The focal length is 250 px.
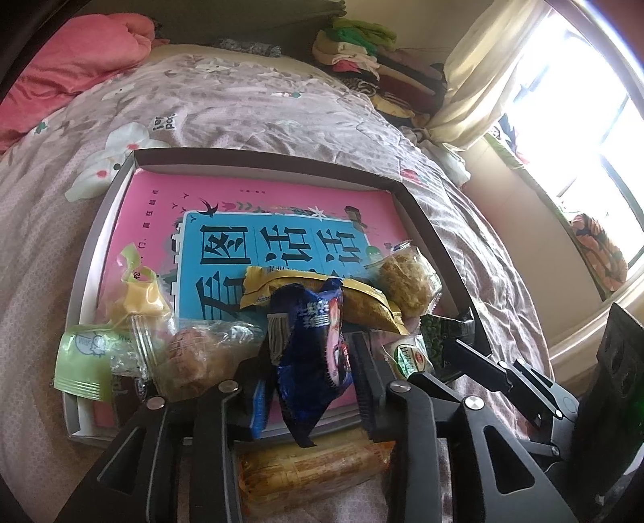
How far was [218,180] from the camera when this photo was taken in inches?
8.23

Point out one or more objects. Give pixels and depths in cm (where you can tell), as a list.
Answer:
- yellow packet [362,299]: 15.7 cm
- clear-wrapped pastry [407,278]
- blue cookie packet [310,342]: 8.3 cm
- orange cracker pack [310,467]: 8.8 cm
- grey box [258,155]: 21.5 cm

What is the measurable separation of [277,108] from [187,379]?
0.491m

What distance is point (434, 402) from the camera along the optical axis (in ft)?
0.231

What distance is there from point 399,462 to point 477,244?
1.346 feet

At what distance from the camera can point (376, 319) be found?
157mm

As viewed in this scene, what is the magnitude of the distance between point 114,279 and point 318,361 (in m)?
0.117

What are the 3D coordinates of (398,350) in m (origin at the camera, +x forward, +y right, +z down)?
(0.148, 0.052, 0.048)

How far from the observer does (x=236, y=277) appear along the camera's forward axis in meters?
0.165

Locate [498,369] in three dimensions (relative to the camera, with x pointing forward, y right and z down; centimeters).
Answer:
(12.7, 12.5, 6.5)

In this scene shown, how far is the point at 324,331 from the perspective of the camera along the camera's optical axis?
0.277 feet

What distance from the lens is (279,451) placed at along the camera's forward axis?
9.3 centimetres

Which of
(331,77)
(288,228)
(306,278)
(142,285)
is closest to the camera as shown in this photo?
(142,285)

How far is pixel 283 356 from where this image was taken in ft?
0.275

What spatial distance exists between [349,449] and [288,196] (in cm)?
21.4

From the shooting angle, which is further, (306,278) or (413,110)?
(413,110)

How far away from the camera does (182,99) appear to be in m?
0.295

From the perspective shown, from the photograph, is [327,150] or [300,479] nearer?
[300,479]
